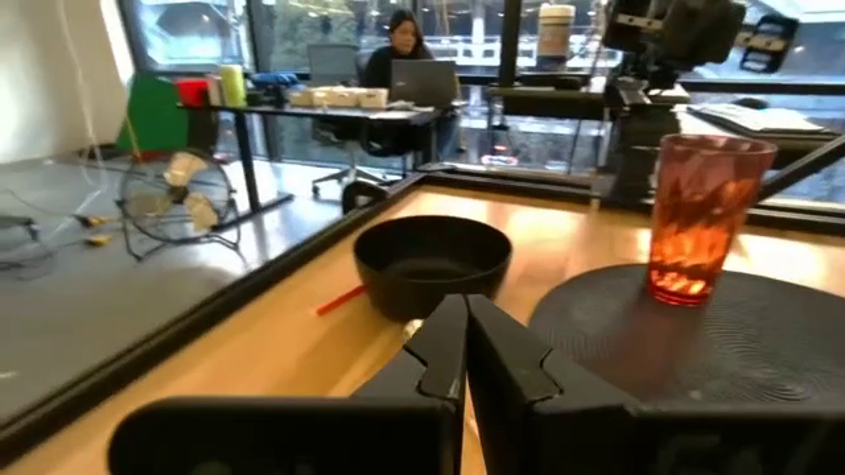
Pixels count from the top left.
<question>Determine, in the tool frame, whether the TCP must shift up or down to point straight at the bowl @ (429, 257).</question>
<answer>Down.</answer>
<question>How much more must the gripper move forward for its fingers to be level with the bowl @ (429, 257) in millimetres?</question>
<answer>363 mm.</answer>
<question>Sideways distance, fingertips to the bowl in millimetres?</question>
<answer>8 mm left.</answer>
